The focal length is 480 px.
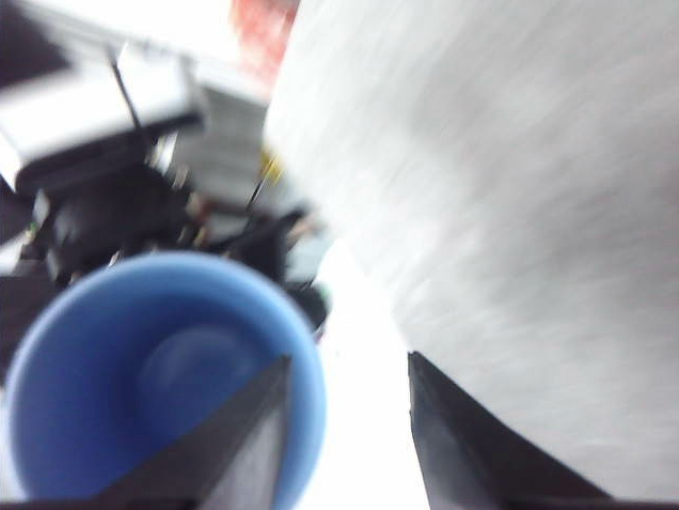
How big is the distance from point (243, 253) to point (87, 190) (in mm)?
89

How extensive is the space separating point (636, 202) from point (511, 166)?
3.49 inches

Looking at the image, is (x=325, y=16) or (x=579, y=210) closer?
(x=579, y=210)

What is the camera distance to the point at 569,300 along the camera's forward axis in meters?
0.26

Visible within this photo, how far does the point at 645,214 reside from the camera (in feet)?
0.76

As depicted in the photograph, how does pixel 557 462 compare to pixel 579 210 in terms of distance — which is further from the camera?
pixel 579 210

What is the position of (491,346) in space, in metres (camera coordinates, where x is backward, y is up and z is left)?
(-0.301, -0.057, -0.095)

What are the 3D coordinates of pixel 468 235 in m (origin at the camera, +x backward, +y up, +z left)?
(-0.336, 0.013, -0.090)

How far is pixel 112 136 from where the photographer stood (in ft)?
0.72

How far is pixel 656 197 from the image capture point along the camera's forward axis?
22.8 cm

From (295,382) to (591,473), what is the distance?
175mm

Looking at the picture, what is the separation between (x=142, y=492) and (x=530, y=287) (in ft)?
0.84

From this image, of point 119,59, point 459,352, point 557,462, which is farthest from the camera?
point 459,352

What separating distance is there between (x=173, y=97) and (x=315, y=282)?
1.103 feet

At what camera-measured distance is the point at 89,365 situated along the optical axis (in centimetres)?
16.8

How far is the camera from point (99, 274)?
15.8cm

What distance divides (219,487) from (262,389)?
0.03m

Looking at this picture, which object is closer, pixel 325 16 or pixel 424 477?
pixel 424 477

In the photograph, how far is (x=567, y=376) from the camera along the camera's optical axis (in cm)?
25.3

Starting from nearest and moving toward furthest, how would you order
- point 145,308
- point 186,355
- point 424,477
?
point 424,477
point 145,308
point 186,355

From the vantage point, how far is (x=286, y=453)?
14.5 cm

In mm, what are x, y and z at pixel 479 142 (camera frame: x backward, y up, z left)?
(-341, 79, -99)

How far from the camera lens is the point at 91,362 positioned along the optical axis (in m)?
0.17
